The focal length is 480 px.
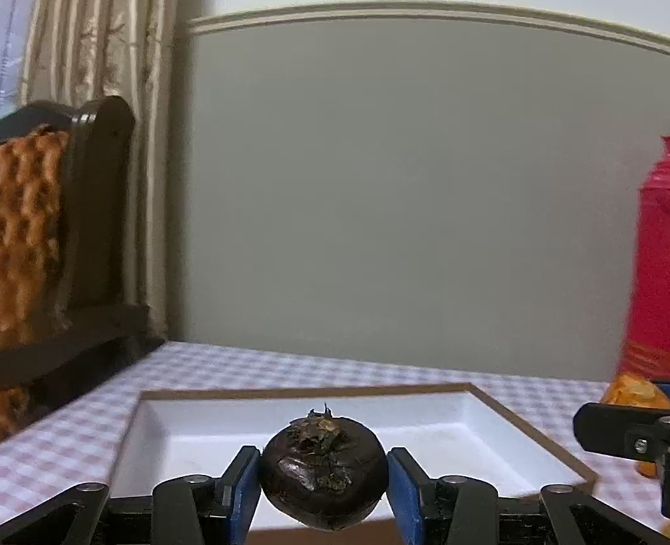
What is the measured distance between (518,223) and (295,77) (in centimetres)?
40.8

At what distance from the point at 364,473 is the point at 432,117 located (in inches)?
25.34

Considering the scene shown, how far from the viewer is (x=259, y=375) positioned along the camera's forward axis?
1.978 ft

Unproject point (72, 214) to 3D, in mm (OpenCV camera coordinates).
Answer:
(-374, -94, 617)

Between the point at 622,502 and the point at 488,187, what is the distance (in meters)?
0.480

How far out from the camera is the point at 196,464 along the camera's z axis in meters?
0.363

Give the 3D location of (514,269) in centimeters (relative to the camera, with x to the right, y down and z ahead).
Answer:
(26.5, -1.0, 68.0)

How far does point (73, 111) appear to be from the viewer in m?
0.681

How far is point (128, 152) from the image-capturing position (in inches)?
28.10

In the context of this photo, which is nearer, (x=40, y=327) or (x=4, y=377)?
(x=4, y=377)

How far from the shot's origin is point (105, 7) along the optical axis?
690 millimetres

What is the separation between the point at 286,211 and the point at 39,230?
0.378m

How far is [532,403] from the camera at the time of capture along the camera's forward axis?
1.773 ft

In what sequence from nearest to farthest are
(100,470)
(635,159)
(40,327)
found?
(100,470)
(40,327)
(635,159)

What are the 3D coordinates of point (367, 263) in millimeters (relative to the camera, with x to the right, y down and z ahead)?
(48, -13, 724)

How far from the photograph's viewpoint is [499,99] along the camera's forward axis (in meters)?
0.663

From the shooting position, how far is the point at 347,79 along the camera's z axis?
27.77 inches

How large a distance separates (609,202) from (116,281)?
77.7cm

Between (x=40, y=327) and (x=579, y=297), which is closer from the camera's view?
(x=40, y=327)

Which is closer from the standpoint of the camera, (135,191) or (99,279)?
(99,279)

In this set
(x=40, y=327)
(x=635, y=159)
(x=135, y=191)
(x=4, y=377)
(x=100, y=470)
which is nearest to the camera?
(x=100, y=470)

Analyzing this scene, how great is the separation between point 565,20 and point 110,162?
29.29 inches

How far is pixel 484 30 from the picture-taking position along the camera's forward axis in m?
0.656
